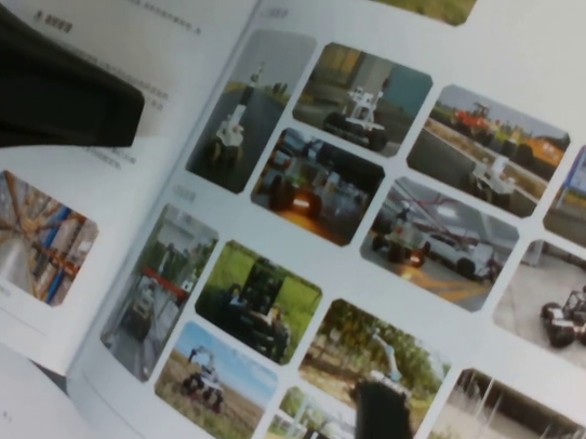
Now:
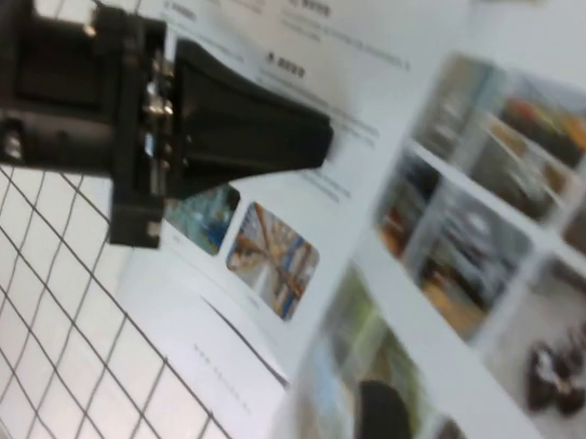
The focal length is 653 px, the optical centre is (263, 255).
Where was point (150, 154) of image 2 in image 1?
out of view
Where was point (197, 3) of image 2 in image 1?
out of view
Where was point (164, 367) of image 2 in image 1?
out of view
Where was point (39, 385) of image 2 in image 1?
out of view
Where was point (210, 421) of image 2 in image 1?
out of view
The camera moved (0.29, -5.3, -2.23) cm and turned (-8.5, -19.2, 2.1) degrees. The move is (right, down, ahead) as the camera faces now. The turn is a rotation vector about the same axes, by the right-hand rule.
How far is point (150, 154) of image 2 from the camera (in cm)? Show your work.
In image 1: out of view, so can't triangulate
Estimated depth: about 26.6 cm
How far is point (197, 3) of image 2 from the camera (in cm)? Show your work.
In image 1: out of view, so can't triangulate
Estimated depth: about 37.4 cm
